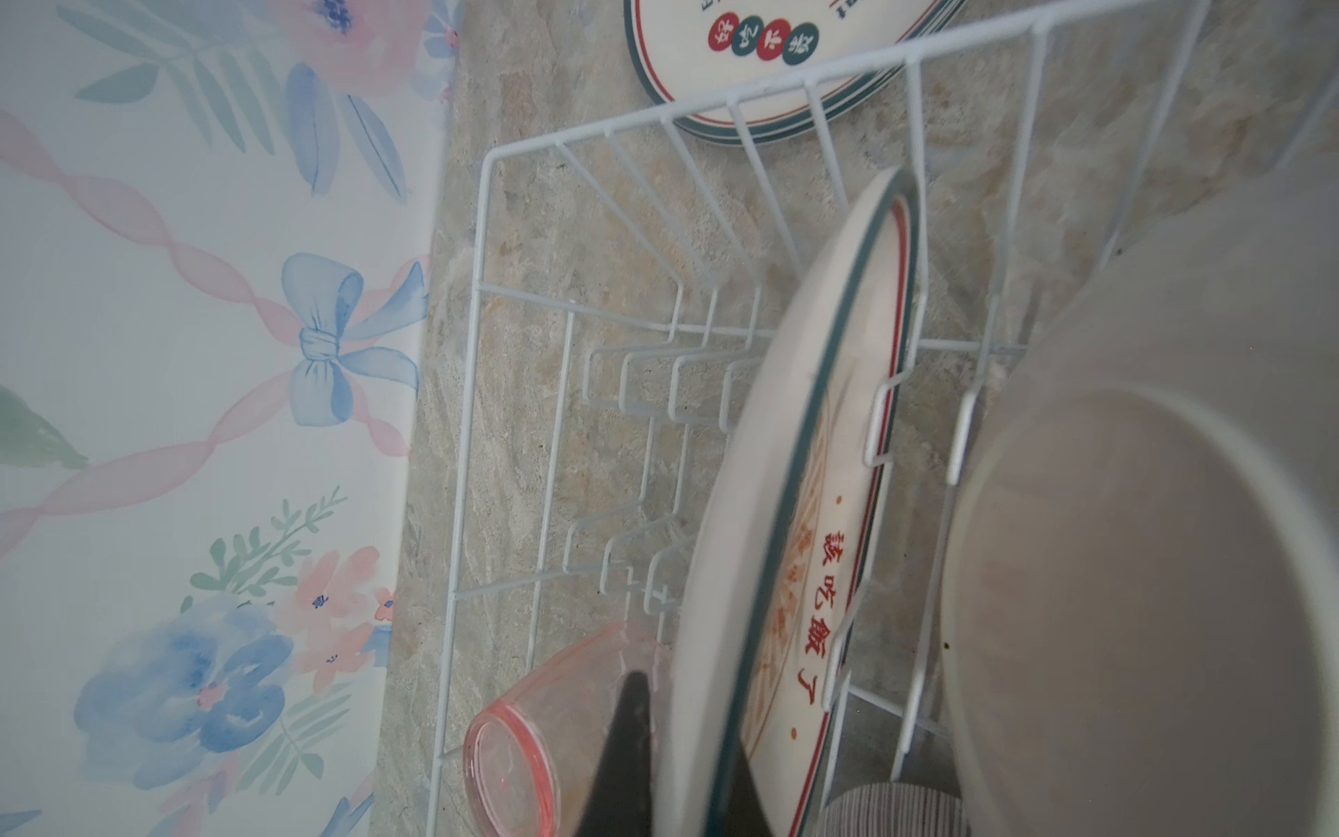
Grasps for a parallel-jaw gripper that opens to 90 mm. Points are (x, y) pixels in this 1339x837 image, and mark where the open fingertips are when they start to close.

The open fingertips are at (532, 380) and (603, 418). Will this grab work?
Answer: No

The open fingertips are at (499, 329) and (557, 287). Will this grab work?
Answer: Yes

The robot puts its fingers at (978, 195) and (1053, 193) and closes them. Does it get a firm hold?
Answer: Yes

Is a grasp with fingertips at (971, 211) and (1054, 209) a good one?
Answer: Yes

